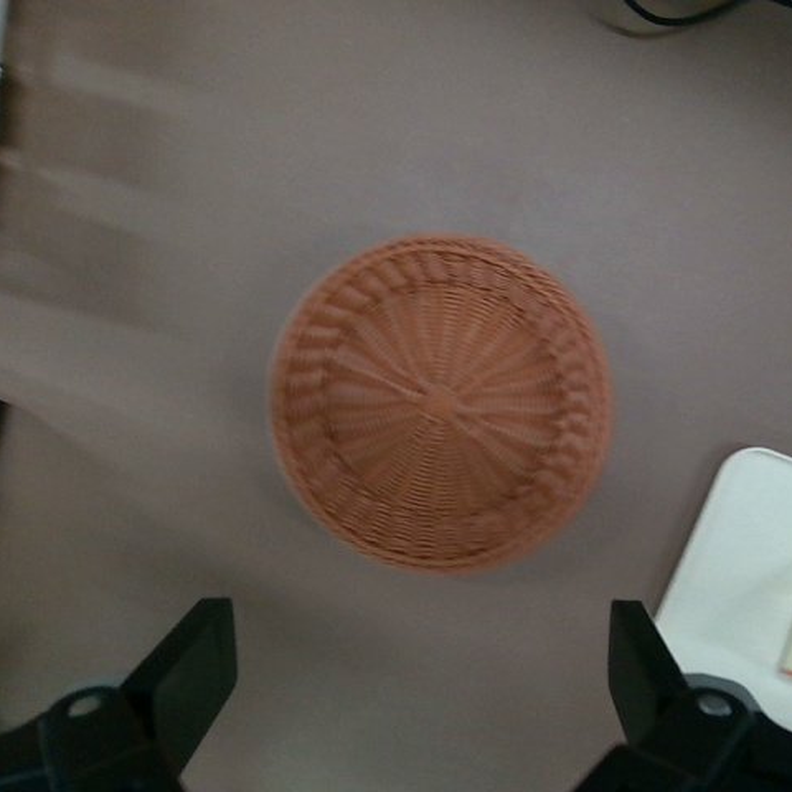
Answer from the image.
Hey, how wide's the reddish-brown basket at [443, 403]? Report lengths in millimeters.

294 mm

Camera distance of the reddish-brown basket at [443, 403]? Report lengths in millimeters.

586 mm

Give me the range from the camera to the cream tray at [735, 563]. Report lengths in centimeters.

60.5 cm

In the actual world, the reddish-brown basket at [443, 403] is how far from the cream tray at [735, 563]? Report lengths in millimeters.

316 mm

